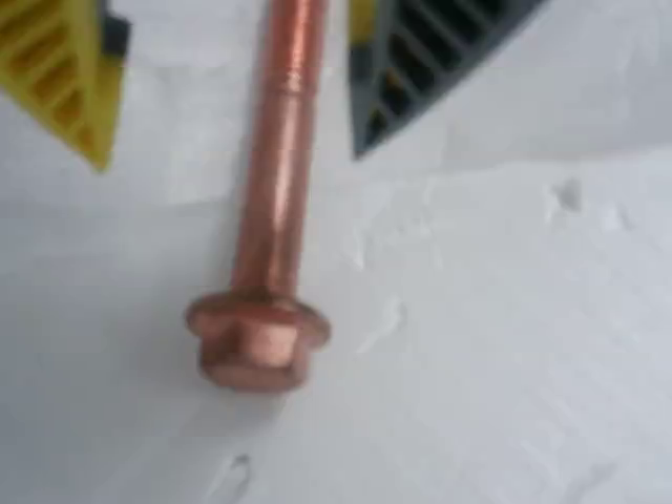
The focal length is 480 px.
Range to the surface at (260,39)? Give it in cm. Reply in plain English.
The camera is 14.2 cm from the surface at (260,39).
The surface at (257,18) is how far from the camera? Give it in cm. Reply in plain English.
Maybe 14.1 cm.
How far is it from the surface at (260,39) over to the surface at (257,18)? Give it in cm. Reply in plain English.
Around 0.6 cm, point to point.
